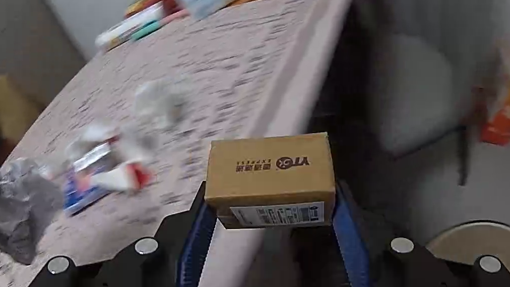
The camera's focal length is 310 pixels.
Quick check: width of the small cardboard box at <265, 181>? 4.3 cm
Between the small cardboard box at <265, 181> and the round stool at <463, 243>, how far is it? 51.8 cm
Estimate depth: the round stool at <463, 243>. 43.1 cm
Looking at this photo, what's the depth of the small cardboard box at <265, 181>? 10.2 cm
